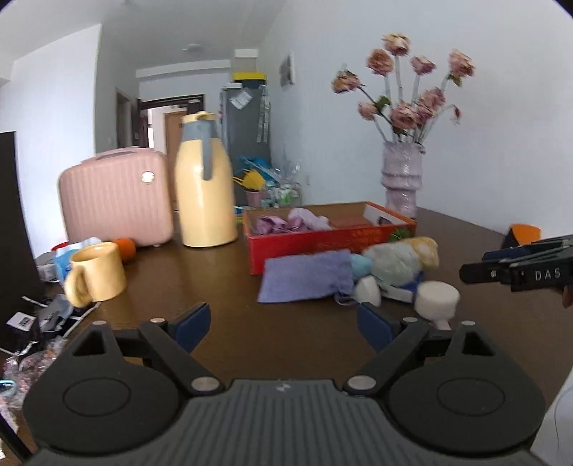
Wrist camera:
In this picture, how far from the camera is the yellow jug?
55.0 cm
Which is farther away in this picture, the pink case or the spot at pixel <239, 322>?
the pink case
